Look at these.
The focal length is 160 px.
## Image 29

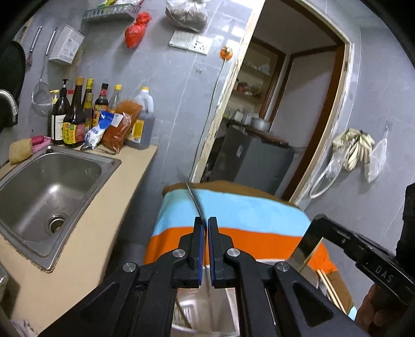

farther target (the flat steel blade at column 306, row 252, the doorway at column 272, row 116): doorway
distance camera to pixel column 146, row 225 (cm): 92.5
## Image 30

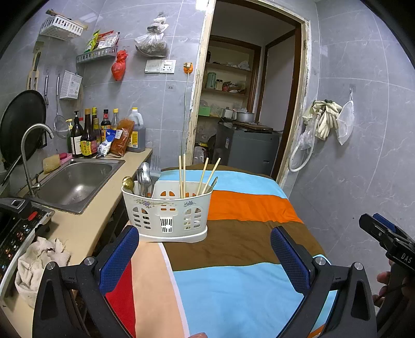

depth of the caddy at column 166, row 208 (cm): 29.5
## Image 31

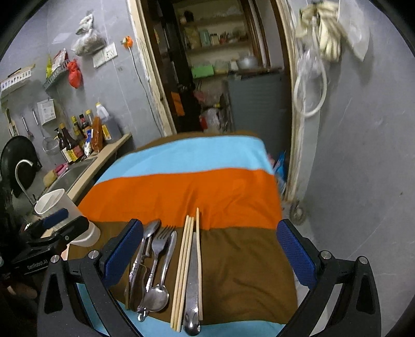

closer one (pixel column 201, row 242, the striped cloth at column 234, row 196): pixel column 201, row 242
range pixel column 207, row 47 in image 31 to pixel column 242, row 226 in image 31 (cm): 200.8
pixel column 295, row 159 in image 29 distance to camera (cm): 126.7
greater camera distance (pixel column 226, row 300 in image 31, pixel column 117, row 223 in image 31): pixel column 117, row 223 in image 31
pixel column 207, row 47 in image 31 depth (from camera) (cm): 145.5
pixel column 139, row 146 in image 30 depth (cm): 83.0
